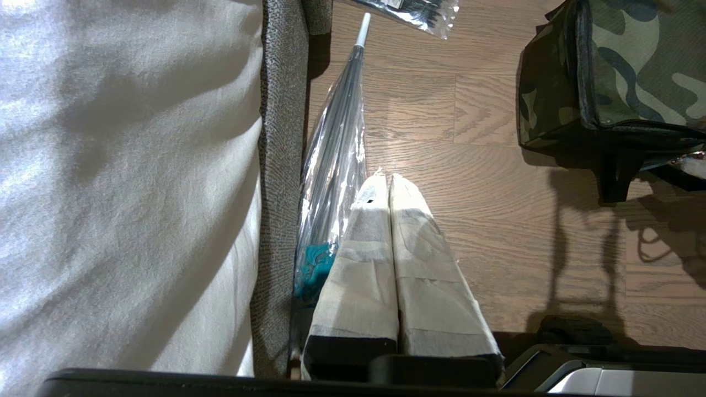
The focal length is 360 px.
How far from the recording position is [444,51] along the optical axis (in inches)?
25.95

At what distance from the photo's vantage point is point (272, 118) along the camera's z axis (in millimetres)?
336

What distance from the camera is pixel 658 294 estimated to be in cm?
61.8

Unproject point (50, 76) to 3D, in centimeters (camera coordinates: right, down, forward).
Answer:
(-9.1, -3.8, 10.6)

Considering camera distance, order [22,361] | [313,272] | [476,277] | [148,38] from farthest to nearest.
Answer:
[476,277] → [313,272] → [148,38] → [22,361]

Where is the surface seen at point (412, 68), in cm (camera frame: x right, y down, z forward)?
(10.9, -24.9, 65.7)

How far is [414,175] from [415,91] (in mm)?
156

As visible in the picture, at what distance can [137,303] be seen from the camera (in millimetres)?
152

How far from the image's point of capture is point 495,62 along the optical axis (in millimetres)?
656

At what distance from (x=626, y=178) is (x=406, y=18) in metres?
0.467

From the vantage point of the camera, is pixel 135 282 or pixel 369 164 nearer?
pixel 135 282

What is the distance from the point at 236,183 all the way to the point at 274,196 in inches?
4.46

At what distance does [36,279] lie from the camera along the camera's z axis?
0.107 metres

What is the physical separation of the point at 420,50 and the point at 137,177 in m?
0.619

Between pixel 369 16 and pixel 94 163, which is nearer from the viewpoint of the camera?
pixel 94 163

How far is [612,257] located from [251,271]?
0.644 m

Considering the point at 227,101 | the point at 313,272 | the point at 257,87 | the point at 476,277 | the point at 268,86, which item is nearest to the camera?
the point at 227,101

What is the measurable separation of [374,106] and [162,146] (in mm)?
525

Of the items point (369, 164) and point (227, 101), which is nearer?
point (227, 101)

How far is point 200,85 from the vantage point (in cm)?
19.1

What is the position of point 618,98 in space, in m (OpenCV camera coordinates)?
(0.348, -0.137, 0.465)

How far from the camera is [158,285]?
16.4cm

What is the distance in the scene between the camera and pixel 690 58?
469 mm
